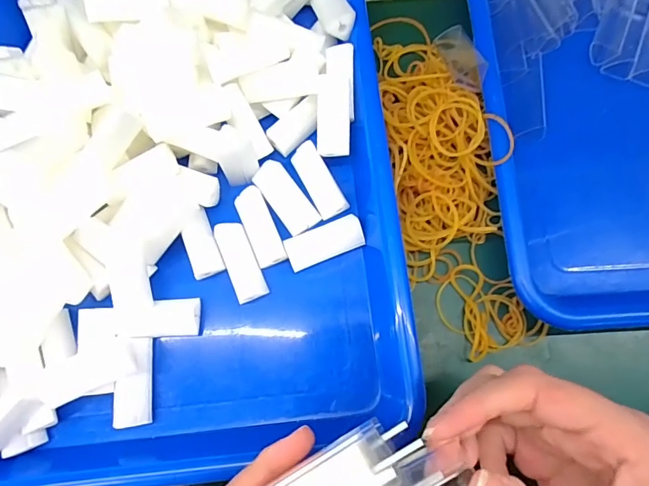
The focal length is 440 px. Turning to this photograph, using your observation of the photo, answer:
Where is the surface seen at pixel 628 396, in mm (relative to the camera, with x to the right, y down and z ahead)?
(173, 88, 249)

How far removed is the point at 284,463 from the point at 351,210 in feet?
0.473

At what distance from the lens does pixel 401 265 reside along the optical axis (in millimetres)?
235

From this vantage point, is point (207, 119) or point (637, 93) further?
point (637, 93)

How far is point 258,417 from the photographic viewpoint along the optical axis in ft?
0.778

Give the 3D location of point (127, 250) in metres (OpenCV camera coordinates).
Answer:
(-0.112, 0.004, 0.248)

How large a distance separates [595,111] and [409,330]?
19.6 centimetres

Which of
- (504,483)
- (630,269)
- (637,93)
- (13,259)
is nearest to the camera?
(504,483)

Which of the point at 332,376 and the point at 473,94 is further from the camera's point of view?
the point at 473,94

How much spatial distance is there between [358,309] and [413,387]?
0.176 feet

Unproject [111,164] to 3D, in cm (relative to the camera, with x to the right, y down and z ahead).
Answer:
(-11.4, -4.2, 23.3)

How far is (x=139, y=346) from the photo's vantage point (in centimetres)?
23.6

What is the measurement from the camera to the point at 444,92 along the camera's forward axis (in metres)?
0.269

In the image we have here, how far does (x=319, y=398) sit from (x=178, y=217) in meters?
0.129

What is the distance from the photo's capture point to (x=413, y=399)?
218 millimetres

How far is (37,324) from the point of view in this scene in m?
0.233

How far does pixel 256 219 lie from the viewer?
0.258 metres

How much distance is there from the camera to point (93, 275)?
24.3 cm

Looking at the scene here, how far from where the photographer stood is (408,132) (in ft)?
0.879

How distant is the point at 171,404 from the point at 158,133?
0.487 feet

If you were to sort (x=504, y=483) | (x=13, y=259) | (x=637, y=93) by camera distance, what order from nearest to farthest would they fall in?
(x=504, y=483) → (x=13, y=259) → (x=637, y=93)

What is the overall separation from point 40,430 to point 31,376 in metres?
0.029

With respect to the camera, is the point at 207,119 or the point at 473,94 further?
the point at 473,94
